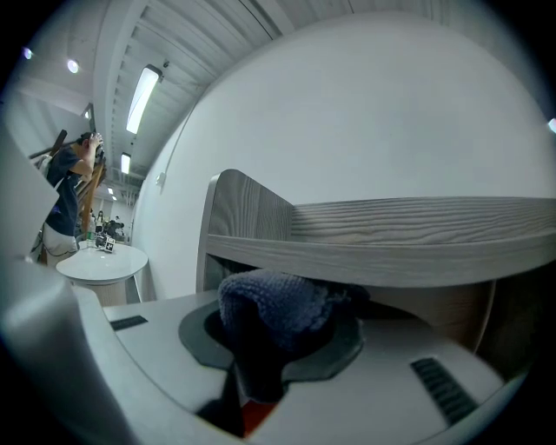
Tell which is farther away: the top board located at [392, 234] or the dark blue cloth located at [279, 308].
The top board
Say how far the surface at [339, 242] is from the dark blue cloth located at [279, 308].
0.116 m
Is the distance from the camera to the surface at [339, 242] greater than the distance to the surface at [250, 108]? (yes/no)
No
